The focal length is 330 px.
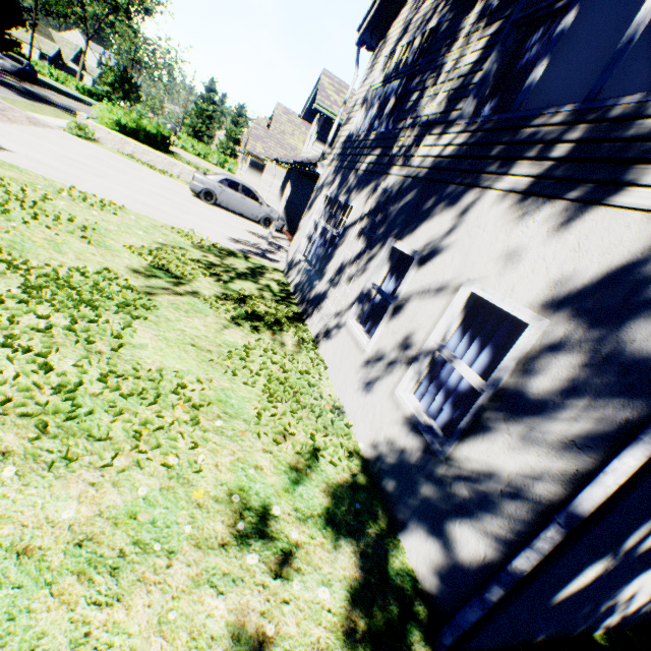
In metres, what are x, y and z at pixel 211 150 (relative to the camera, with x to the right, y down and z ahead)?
(-16.29, -24.98, 46.34)

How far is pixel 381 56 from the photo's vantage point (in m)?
8.32

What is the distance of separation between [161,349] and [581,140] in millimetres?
5082

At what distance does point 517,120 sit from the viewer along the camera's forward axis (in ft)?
11.8

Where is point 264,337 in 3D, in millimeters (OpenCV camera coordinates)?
(-1122, 217, 6035)

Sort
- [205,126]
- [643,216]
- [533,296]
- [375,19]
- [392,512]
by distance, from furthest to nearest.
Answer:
[205,126]
[375,19]
[392,512]
[533,296]
[643,216]

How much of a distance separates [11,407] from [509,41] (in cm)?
683

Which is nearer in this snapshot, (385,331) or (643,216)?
(643,216)

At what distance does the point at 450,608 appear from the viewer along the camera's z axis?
2697 mm

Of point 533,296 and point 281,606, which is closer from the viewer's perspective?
point 281,606

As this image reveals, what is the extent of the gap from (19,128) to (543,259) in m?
17.4

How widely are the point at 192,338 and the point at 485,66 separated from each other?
5.57 metres

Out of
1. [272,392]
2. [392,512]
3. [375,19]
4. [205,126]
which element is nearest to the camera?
[392,512]

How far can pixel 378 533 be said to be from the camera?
3303 mm

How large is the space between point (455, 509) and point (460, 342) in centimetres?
171

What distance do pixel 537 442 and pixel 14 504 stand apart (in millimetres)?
3729

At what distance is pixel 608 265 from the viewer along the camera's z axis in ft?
7.87

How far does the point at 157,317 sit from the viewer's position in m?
4.98

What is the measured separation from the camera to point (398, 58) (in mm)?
7984

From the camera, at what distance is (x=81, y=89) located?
5216cm

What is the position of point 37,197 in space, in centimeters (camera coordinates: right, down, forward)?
(-623, -276, 703)

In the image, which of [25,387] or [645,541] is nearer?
[645,541]

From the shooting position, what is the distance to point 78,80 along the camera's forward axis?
2216 inches
